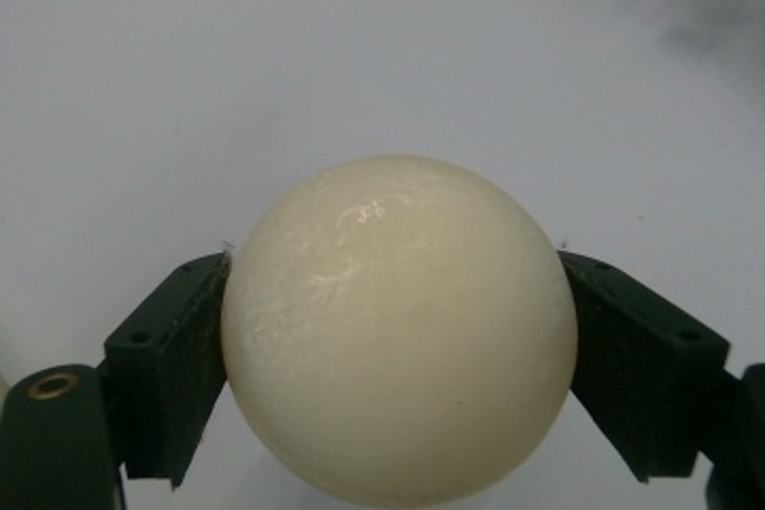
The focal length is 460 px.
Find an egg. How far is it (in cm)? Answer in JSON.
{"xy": [400, 334], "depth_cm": 7.2}
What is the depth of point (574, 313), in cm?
8.3
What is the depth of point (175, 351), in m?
0.07
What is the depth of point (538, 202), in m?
0.20
